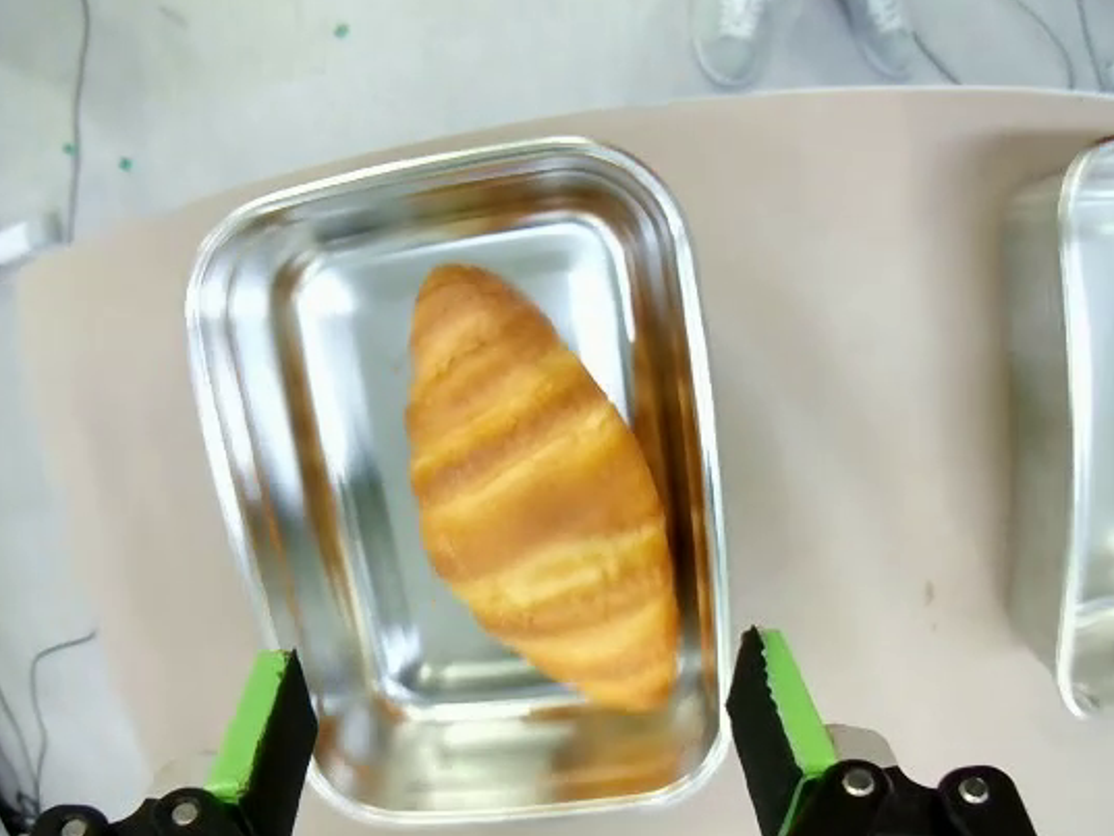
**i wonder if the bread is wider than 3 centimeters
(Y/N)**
Y

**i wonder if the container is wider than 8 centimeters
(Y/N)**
Y

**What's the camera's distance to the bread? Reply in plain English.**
By my estimate, the bread is 19.4 centimeters from the camera.

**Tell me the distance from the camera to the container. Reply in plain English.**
The container appears at a camera distance of 19.7 centimeters.

